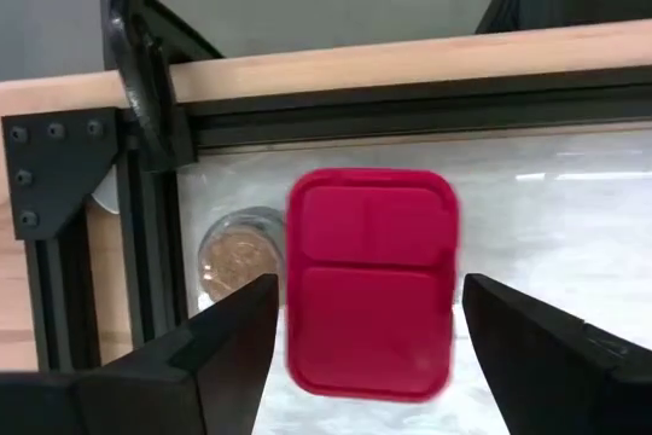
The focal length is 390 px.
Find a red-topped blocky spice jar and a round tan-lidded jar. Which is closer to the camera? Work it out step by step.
Red-topped blocky spice jar: pixel (372, 284), depth: about 10.7 cm
Round tan-lidded jar: pixel (240, 253), depth: about 13.8 cm
Compare the depths: 10.7 < 13.8
Closer to the camera: red-topped blocky spice jar
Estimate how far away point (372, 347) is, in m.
0.108
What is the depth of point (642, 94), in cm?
15.4
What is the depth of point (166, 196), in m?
0.190
